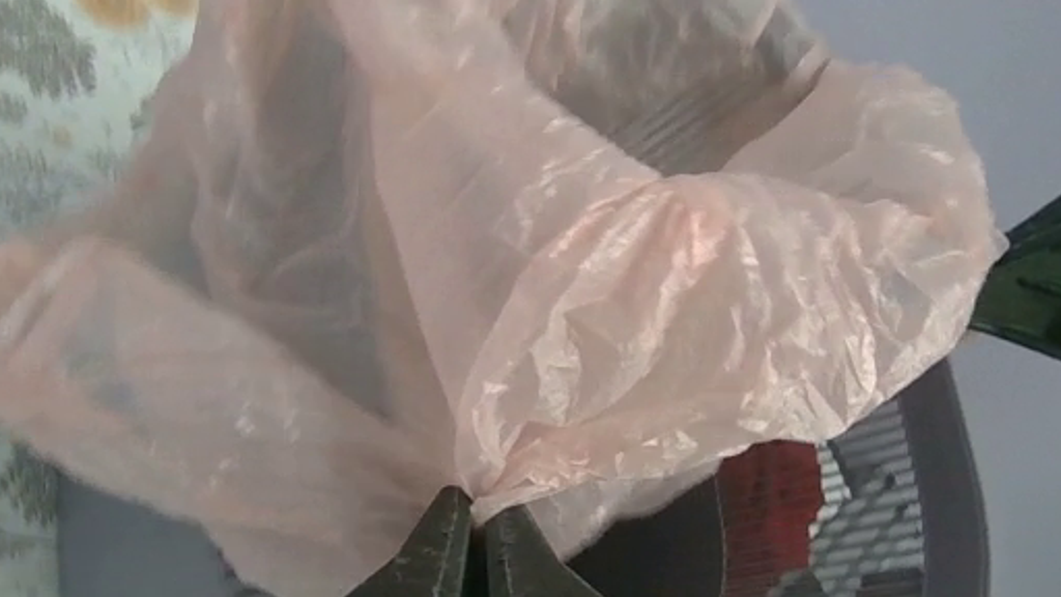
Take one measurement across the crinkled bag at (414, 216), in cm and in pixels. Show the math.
Real size ≈ 13.2 cm
Edge pixels: (196, 36), (715, 465)
Size in pixels = √((715 − 196)² + (465 − 36)²) = 673 px
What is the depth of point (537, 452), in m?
0.151
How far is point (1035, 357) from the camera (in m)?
0.778
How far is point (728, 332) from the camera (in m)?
0.157
